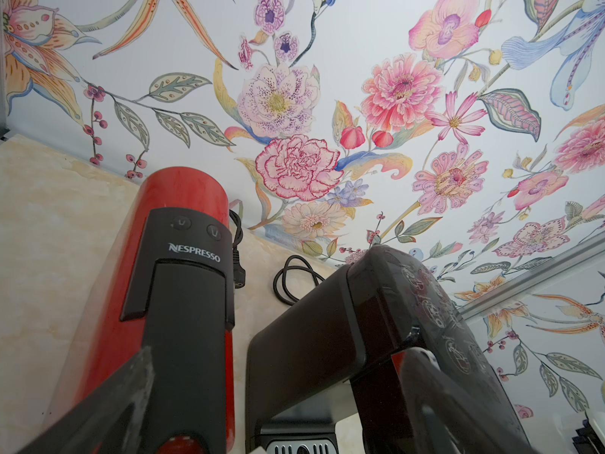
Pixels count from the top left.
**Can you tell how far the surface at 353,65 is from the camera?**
Its depth is about 37 centimeters.

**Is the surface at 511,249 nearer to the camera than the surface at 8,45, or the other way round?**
Going with the surface at 8,45.

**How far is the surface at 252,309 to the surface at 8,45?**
Just about 46 centimeters.

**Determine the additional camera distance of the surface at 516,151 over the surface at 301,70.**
Around 15 centimeters deeper.

